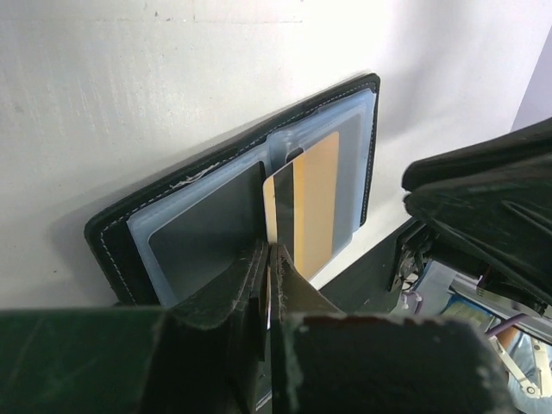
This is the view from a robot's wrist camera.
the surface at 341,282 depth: 26.7cm.
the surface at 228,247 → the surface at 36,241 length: 6.5cm.
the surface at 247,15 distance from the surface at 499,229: 13.0cm.
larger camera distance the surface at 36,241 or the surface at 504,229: The surface at 504,229.
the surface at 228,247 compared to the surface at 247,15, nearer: The surface at 247,15.
